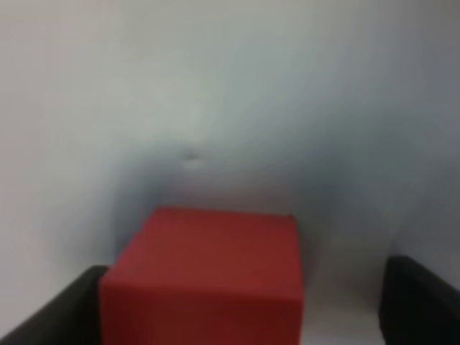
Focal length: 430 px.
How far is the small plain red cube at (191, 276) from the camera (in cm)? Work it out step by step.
Actual span ≈ 4.0 cm
Endpoints: (104, 276), (301, 276)
Span in pixels = 301 - 104 = 197 px
Depth = focal length · actual span / span in pixels = 430 · 4.0 / 197 = 8.7 cm
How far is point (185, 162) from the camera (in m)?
0.11
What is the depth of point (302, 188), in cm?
11.0
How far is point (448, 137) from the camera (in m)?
0.10
